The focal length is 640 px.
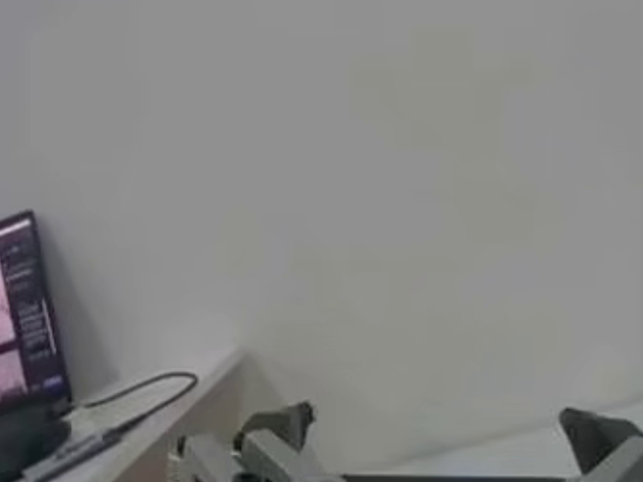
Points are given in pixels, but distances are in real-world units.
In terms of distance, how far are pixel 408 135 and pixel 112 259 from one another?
41.1cm

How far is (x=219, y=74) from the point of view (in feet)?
2.527

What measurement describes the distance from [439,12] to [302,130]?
0.664 feet

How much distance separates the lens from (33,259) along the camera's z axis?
853 millimetres

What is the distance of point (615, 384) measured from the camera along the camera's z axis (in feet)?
2.269

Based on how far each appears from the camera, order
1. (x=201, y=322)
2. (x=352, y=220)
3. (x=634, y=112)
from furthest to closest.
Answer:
1. (x=201, y=322)
2. (x=352, y=220)
3. (x=634, y=112)

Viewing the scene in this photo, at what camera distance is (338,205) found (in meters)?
0.754

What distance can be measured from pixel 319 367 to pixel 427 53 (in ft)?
1.301

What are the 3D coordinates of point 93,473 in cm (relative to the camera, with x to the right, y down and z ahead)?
(-18.2, 18.9, 53.8)

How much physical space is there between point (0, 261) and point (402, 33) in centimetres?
57.8

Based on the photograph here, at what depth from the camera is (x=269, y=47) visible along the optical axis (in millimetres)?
747

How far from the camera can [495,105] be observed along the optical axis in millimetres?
683

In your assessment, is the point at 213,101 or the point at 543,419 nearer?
the point at 543,419

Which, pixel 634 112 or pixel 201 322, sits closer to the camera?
pixel 634 112

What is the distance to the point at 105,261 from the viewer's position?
856mm

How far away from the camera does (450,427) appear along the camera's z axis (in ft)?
2.492

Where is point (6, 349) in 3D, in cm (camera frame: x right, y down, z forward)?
(-38.9, 13.7, 85.1)

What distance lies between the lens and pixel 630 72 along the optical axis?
63.6 centimetres

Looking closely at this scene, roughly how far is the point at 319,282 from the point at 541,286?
0.264 meters

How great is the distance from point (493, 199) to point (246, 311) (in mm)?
335

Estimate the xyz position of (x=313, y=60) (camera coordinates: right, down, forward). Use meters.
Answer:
(-0.006, -0.204, 0.735)

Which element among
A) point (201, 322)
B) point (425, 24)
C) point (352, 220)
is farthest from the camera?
point (201, 322)

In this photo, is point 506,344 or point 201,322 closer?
point 506,344
